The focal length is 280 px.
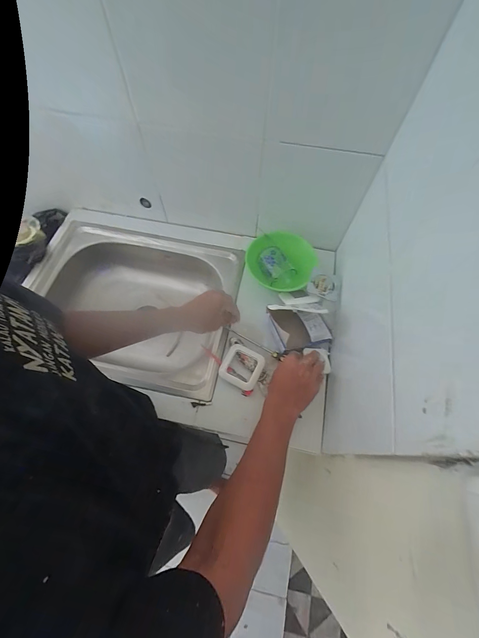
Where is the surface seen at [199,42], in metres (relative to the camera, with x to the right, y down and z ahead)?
(-0.056, -0.380, 0.380)

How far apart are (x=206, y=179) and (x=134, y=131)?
0.189m

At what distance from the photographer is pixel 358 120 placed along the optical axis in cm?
45.0

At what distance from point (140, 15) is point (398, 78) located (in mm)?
368

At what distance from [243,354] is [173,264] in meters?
0.364

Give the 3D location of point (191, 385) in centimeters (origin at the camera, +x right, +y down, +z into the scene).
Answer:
(-10.1, 14.0, 58.6)

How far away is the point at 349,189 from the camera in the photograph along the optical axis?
2.163 feet

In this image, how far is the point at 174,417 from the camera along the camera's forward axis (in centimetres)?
55.5

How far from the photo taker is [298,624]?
1075 mm

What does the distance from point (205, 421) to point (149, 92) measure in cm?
65.0

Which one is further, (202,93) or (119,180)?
(119,180)

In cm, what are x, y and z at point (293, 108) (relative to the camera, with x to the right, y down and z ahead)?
(8.3, -32.2, 42.1)

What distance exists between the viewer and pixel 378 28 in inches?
8.78

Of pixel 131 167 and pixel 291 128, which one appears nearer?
pixel 291 128

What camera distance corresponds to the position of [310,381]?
1.645 ft

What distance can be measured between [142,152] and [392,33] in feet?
1.657

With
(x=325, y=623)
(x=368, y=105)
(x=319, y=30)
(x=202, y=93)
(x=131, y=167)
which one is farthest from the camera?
(x=325, y=623)

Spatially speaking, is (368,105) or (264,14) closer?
(264,14)

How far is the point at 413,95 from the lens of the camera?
0.401 metres

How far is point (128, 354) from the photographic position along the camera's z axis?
2.401 feet

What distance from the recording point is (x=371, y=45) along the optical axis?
257 millimetres

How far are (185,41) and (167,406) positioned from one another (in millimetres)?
597

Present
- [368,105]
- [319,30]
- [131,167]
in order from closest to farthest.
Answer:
[319,30] → [368,105] → [131,167]
